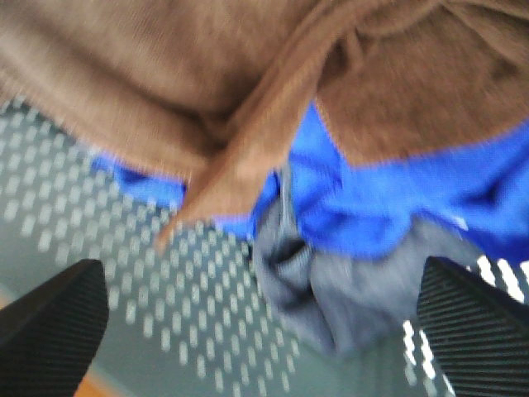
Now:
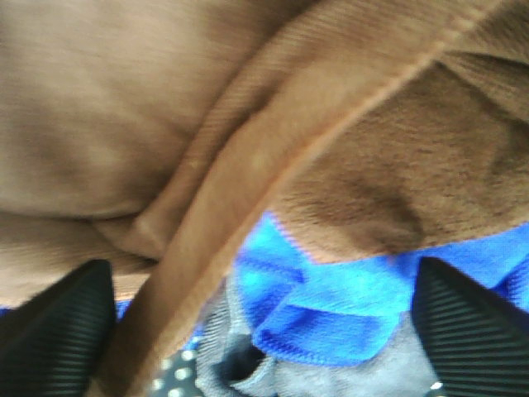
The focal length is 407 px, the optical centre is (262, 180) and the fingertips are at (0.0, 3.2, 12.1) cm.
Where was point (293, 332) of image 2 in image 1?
[327, 228]
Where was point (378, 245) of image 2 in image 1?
[397, 148]
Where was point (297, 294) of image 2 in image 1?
[334, 193]
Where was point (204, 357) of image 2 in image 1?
[259, 244]
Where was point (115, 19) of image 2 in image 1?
out of view
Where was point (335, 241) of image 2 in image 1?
[366, 142]
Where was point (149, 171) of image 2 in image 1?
[247, 75]
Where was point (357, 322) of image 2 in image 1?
[377, 221]
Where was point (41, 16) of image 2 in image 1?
out of view
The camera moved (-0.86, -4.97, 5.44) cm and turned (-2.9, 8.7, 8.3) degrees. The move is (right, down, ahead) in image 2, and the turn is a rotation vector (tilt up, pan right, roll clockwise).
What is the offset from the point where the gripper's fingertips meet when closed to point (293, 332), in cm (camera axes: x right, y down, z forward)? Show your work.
Same point in image 1: (327, 228)
Lens distortion: small
Without the rotation = (327, 228) rotated by (2.9, -8.7, -8.3) degrees = (269, 201)
Disparity in y = 201 - 332 = -131 px
Pixels from centre = 201 - 180 = 21 px
Depth = (focal length * move down - pixels from centre * move ahead) / disparity = (407 * (-4.97) - 21 * 5.44) / (-131) = (-2022.79 - 114.24) / (-131) = -2137.03 / (-131) = 16.3 cm
Right of the camera = (x - centre x) * depth / focal length = (293 - 262) * 16.3 / 407 = 1.2 cm
Down from the camera = (y - centre y) * depth / focal length = (332 - 180) * 16.3 / 407 = 6.1 cm
From the fingertips = (right, down, depth) - fingertips = (1.2, 6.1, 16.3) - (0.0, 3.2, 12.1) = (1.2, 2.9, 4.2) cm
If I closed now, would that point be between the fingertips? no
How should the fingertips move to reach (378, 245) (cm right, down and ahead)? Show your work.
Same point in image 1: (397, 148)
Lens distortion: small
Without the rotation = (397, 148) rotated by (2.9, -8.7, -8.3) degrees = (325, 115)
Disparity in y = 115 - 245 = -130 px
Pixels from centre = 115 - 180 = -65 px
Depth = (focal length * move down - pixels from centre * move ahead) / disparity = (407 * (-4.97) - (-65) * 5.44) / (-130) = (-2022.79 - (-353.6)) / (-130) = -1669.19 / (-130) = 12.8 cm
Right of the camera = (x - centre x) * depth / focal length = (378 - 262) * 12.8 / 407 = 3.6 cm
Down from the camera = (y - centre y) * depth / focal length = (245 - 180) * 12.8 / 407 = 2.0 cm
From the fingertips = (right, down, depth) - fingertips = (3.6, 2.0, 12.8) - (0.0, 3.2, 12.1) = (3.6, -1.2, 0.7) cm
If I closed now, would that point be between the fingertips? maybe
